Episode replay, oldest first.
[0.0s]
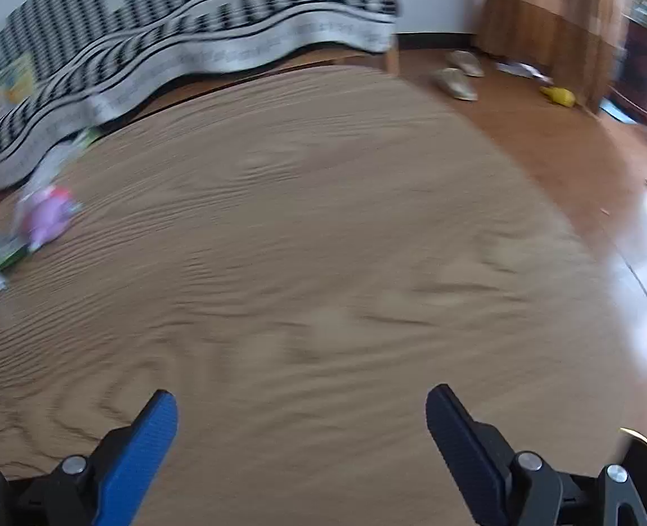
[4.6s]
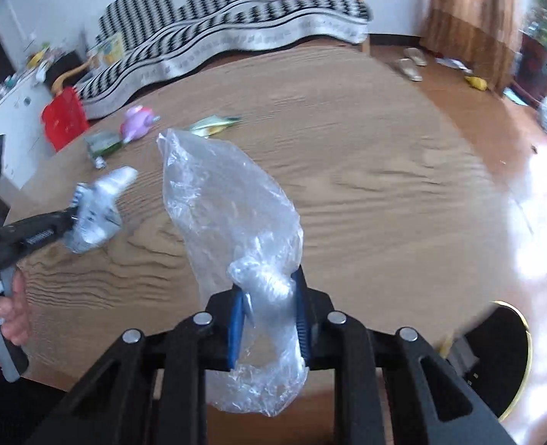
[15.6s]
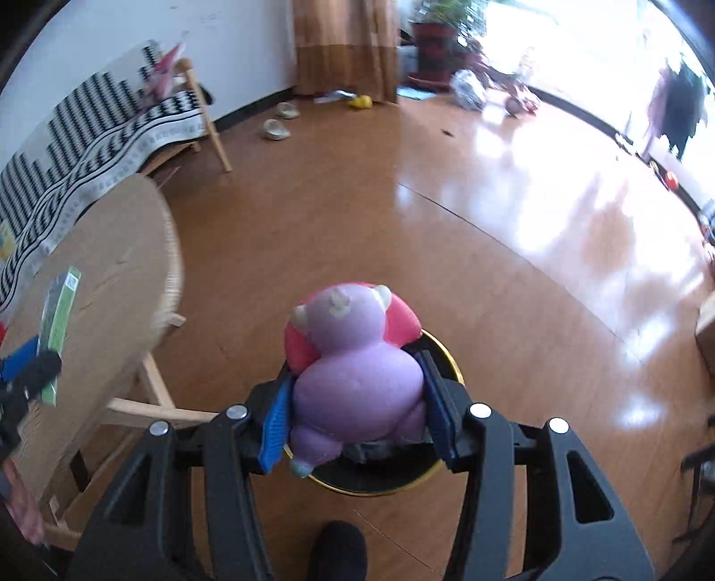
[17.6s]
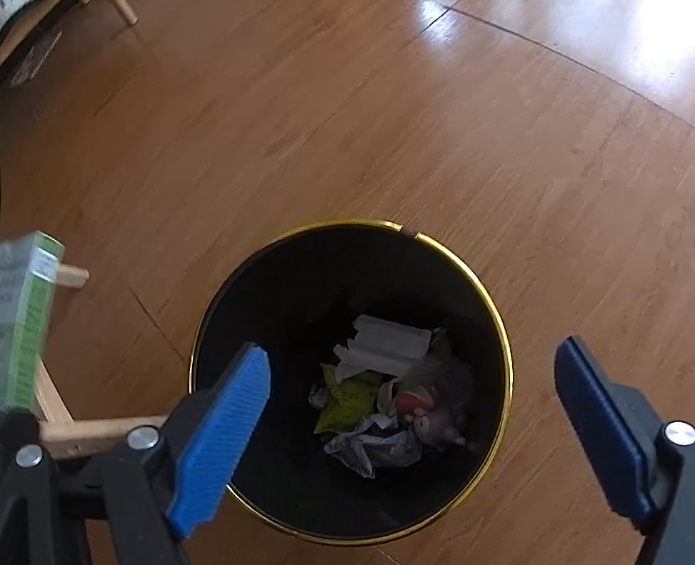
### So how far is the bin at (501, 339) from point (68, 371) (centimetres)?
76.2 centimetres.

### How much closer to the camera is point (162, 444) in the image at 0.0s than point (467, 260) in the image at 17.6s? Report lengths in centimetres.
48.1 centimetres.

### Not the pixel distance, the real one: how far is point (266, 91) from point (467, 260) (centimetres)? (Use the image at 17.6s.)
49.9 centimetres.

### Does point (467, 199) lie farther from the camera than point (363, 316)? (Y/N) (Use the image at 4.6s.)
Y.

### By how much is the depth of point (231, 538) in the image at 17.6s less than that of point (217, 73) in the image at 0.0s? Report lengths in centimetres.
28.1 centimetres.

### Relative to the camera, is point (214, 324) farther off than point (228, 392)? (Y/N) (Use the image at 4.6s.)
N.

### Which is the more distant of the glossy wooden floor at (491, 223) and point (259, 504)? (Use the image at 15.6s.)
The glossy wooden floor at (491, 223).

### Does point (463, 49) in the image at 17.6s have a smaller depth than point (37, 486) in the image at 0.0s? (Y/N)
N.

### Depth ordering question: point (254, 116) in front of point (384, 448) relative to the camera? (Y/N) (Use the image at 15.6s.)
N.

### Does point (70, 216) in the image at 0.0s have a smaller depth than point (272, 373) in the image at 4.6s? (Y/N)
N.

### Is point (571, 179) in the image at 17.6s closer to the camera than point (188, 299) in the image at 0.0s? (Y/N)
N.

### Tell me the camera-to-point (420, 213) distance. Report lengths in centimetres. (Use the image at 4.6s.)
16.6 centimetres.

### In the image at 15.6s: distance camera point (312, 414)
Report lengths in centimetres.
8.7 centimetres.

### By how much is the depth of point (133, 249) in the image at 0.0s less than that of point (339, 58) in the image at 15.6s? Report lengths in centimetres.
113.1 centimetres.

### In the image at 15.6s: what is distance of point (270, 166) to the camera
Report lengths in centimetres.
110.7 centimetres.

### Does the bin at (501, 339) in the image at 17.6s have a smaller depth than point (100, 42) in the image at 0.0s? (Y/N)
Y.

